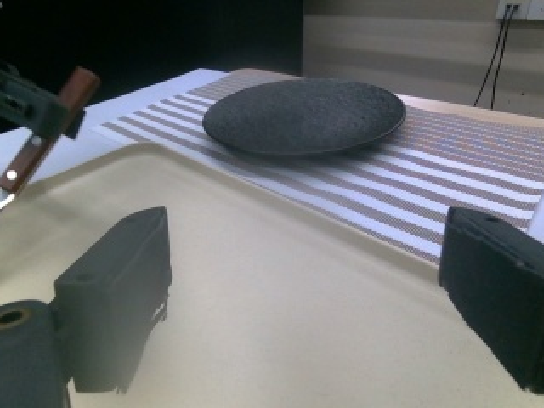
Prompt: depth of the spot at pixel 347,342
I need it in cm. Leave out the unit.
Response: 18.0

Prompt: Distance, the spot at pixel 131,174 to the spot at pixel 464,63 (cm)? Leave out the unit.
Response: 134.6

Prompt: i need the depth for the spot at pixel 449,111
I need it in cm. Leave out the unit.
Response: 45.0

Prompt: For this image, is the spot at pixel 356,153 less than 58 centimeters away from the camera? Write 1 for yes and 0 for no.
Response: 1

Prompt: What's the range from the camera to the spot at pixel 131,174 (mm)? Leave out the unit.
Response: 340

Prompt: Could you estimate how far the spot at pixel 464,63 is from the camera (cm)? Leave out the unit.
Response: 130.3

